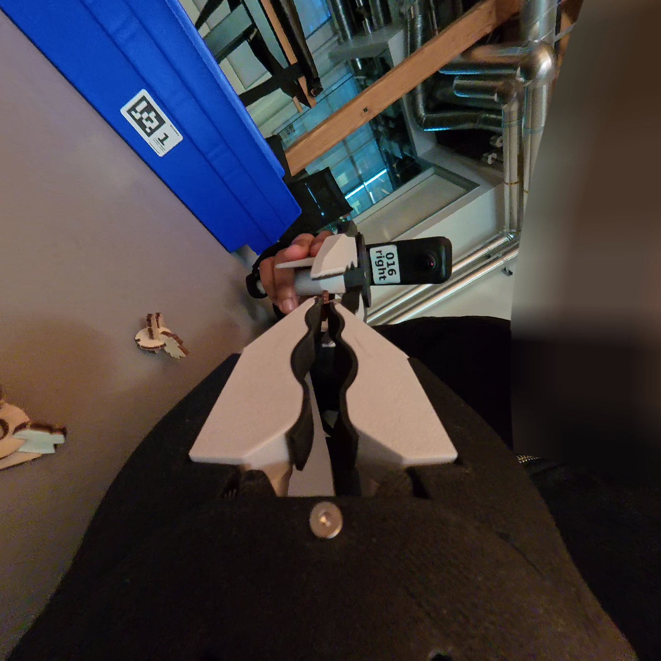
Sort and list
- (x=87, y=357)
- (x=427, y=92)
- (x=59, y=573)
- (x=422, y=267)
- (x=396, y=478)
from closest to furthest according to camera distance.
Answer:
1. (x=396, y=478)
2. (x=59, y=573)
3. (x=87, y=357)
4. (x=422, y=267)
5. (x=427, y=92)

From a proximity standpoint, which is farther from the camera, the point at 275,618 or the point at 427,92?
the point at 427,92

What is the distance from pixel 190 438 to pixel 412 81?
3.116 m

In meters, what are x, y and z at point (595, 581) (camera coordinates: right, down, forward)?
(0.182, 0.173, 0.191)

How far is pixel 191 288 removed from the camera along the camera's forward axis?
227 millimetres

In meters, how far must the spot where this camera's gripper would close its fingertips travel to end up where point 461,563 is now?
0.121

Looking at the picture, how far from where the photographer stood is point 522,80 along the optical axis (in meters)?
1.962

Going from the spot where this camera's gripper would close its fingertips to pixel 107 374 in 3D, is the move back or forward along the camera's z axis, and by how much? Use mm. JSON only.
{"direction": "back", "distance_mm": 25}

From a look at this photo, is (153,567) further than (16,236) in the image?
No

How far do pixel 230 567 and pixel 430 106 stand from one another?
4641 millimetres

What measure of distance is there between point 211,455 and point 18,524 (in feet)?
0.234

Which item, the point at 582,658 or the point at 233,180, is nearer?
the point at 582,658

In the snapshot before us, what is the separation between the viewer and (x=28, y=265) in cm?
12.2

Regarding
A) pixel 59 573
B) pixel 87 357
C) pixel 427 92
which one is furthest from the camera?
pixel 427 92

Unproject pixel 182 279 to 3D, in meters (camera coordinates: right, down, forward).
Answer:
(-0.119, -0.041, 0.224)

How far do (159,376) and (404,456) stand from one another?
5.62 inches

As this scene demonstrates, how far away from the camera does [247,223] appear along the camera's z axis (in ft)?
1.042

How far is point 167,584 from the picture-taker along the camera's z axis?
0.043 metres

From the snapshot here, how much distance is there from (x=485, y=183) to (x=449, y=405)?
368.5cm

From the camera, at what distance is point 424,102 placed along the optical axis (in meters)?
3.333

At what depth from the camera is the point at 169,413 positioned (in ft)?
0.244

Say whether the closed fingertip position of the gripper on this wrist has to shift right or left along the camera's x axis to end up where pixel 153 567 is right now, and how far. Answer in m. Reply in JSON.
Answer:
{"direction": "left", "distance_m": 0.028}

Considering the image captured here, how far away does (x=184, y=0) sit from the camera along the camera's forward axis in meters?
3.873

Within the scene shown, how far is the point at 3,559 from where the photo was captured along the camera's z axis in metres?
0.076

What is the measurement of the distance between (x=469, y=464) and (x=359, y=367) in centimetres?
4.0

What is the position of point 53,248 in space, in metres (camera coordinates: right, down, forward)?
(-0.137, -0.041, 0.137)

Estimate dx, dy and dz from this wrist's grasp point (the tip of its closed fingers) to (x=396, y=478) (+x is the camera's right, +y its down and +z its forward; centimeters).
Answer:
(1.4, 4.7, -9.2)
